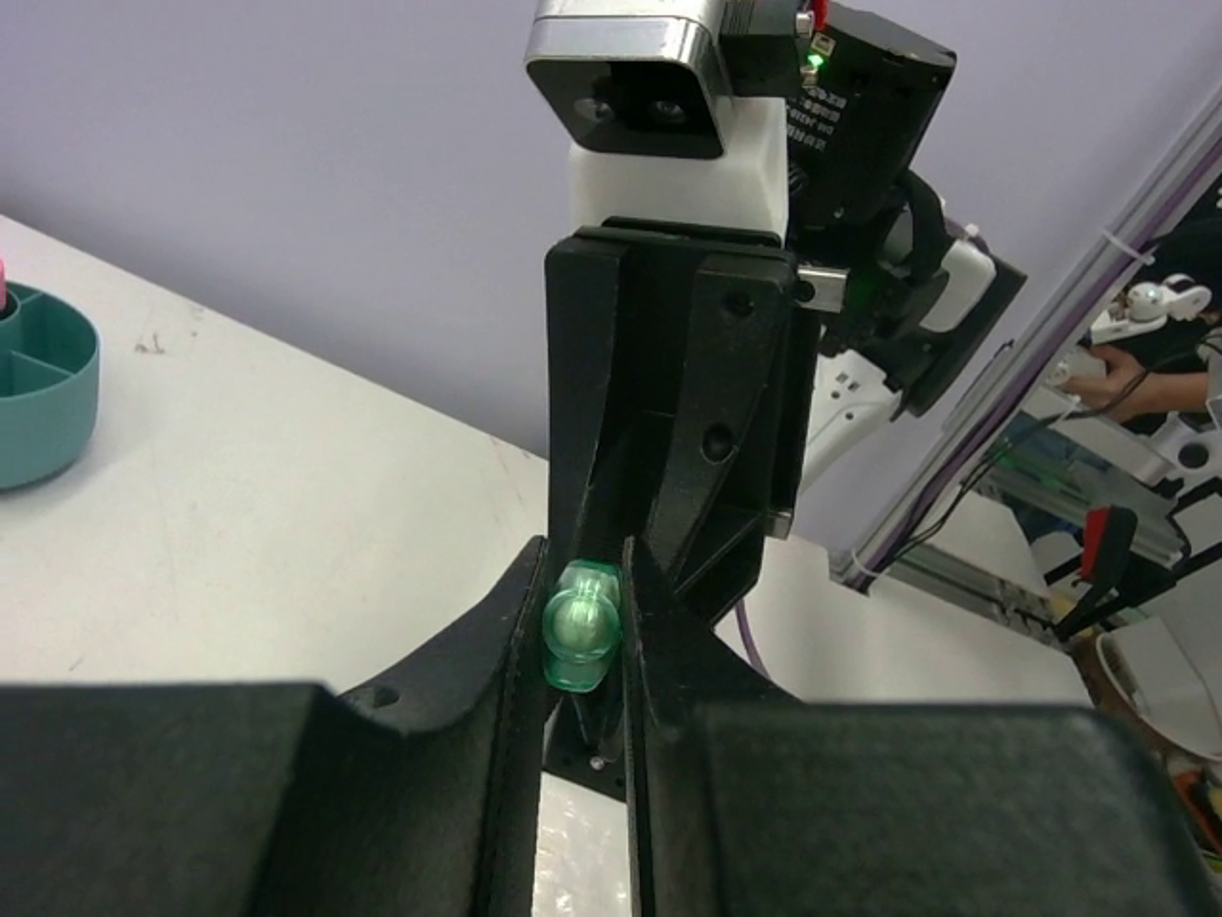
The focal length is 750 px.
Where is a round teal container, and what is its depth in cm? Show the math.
Pixel: (48, 342)
Endpoints: (49, 297), (49, 474)
Span in the image = 474 - 297 = 177 px
Physical span ~ 13.2 cm
Depth = focal length * physical span / span in the image = 750 * 13.2 / 177 = 55.9 cm
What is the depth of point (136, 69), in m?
0.69
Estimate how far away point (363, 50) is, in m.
0.65
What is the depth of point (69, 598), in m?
0.47
